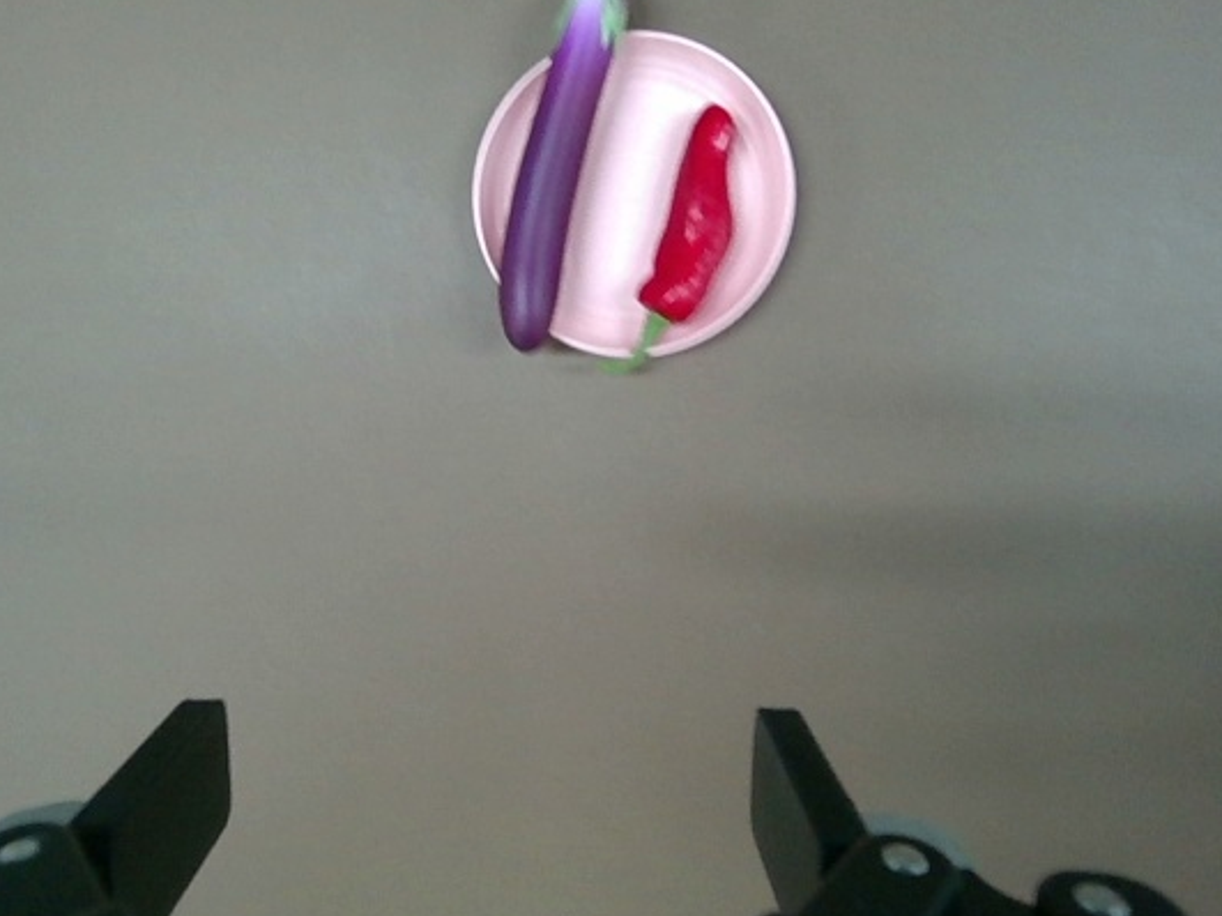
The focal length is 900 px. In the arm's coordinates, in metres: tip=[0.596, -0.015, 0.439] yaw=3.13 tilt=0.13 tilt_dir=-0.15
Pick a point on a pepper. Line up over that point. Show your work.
Pepper: pixel (703, 217)
Where the gripper would land: (621, 467)
Gap right in the image ≈ 0.054 m
Gap up in the image ≈ 0.157 m
Image right, in the arm's axes = (cos(yaw), sin(yaw)) = (cos(3.13), sin(3.13)) = (-1.000, 0.012)
Image up, in the arm's axes = (-sin(yaw), cos(yaw)) = (-0.012, -1.000)
Move = gap right × image right + gap up × image up = 0.054 × (-1.000, 0.012) + 0.157 × (-0.012, -1.000) = (-0.056, -0.156) m
Goal = tip + move = (0.596, -0.015) + (-0.056, -0.156) = (0.540, -0.171) m
Length of the move = √((-0.056)² + (-0.156)²) = 0.166 m
Lined up before moving (within 0.02 m)? 0.166 ≥ 0.02, so no
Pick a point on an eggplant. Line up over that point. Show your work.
Eggplant: pixel (594, 14)
Where the gripper would land: (621, 467)
Gap right in the image ≈ -0.006 m
Gap up in the image ≈ 0.268 m
Image right, in the arm's axes = (cos(yaw), sin(yaw)) = (cos(3.13), sin(3.13)) = (-1.000, 0.012)
Image up, in the arm's axes = (-sin(yaw), cos(yaw)) = (-0.012, -1.000)
Move = gap right × image right + gap up × image up = -0.006 × (-1.000, 0.012) + 0.268 × (-0.012, -1.000) = (0.003, -0.268) m
Goal = tip + move = (0.596, -0.015) + (0.003, -0.268) = (0.599, -0.283) m
Length of the move = √(0.003² + (-0.268)²) = 0.268 m
Lined up before moving (within 0.02 m)? 0.268 ≥ 0.02, so no
